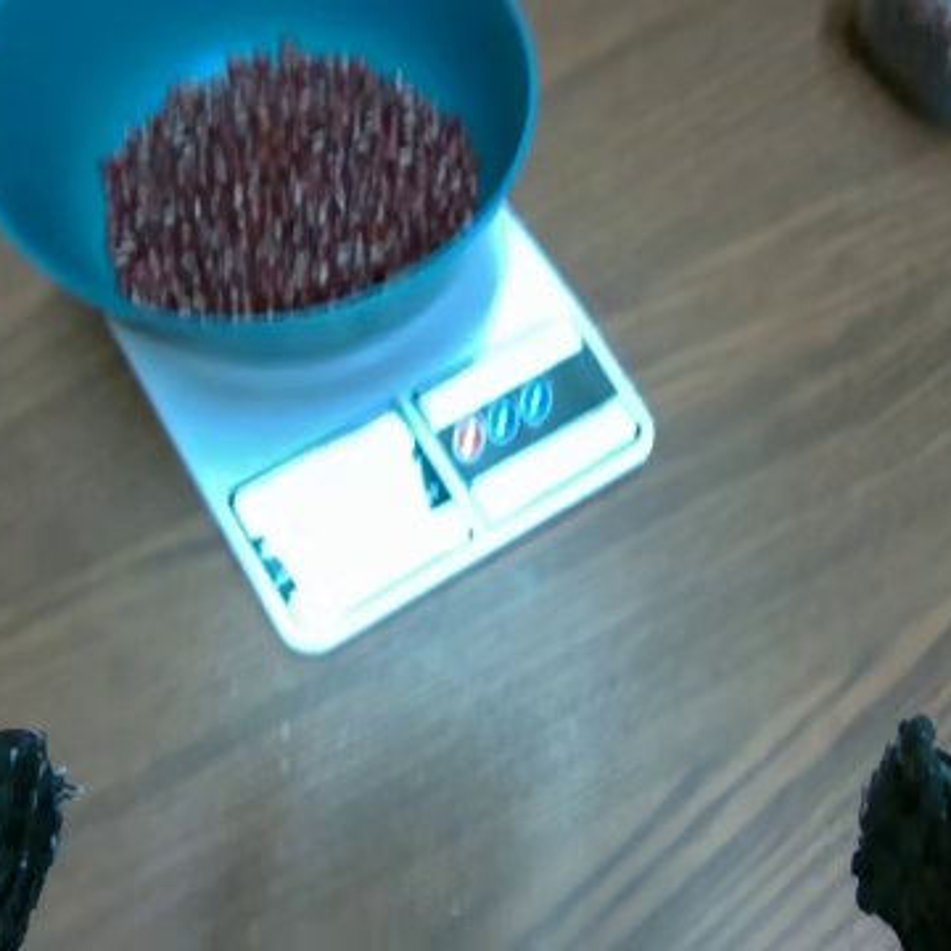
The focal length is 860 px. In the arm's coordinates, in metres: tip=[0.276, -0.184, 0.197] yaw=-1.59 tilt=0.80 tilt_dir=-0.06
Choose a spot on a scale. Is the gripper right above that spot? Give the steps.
Scale: pixel (381, 458)
Going straight down, the gripper lands at: (439, 780)
Gap right in the picture ≈ -0.023 m
Gap up in the picture ≈ 0.107 m
Picture right, in the arm's axes = (cos(yaw), sin(yaw)) = (cos(-1.59), sin(-1.59)) = (-0.019, -1.000)
Picture up, in the arm's axes = (-sin(yaw), cos(yaw)) = (1.000, -0.019)
Move = gap right × picture right + gap up × picture up = -0.023 × (-0.019, -1.000) + 0.107 × (1.000, -0.019) = (0.107, 0.021) m
Target = tip + move = (0.276, -0.184) + (0.107, 0.021) = (0.383, -0.163) m
Distance to move = √(0.107² + 0.021²) = 0.109 m
Lined up (within 0.02 m)? 0.109 ≥ 0.02, so no
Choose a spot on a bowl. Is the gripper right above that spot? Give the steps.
Bowl: pixel (77, 64)
Going straight down, the gripper lands at: (439, 780)
Gap right in the picture ≈ -0.127 m
Gap up in the picture ≈ 0.223 m
Picture right, in the arm's axes = (cos(yaw), sin(yaw)) = (cos(-1.59), sin(-1.59)) = (-0.019, -1.000)
Picture up, in the arm's axes = (-sin(yaw), cos(yaw)) = (1.000, -0.019)
Move = gap right × picture right + gap up × picture up = -0.127 × (-0.019, -1.000) + 0.223 × (1.000, -0.019) = (0.225, 0.123) m
Target = tip + move = (0.276, -0.184) + (0.225, 0.123) = (0.501, -0.061) m
Distance to move = √(0.225² + 0.123²) = 0.256 m
Lined up (within 0.02 m)? 0.256 ≥ 0.02, so no
